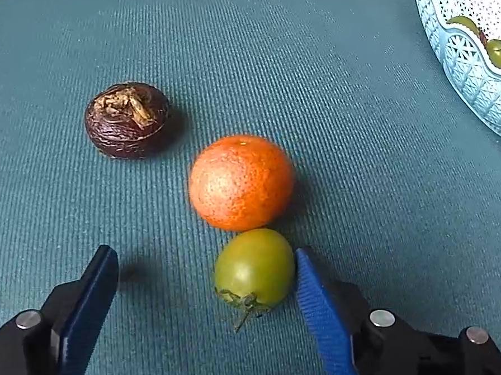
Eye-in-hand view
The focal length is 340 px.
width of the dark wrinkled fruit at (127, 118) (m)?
about 0.037 m
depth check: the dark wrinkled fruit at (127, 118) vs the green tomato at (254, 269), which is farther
the dark wrinkled fruit
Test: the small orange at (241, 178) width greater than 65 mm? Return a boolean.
false
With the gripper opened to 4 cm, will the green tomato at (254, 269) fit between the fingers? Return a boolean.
true
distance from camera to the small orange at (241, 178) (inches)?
about 4.5 in
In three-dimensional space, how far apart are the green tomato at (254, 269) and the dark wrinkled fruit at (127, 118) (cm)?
about 7.9 cm
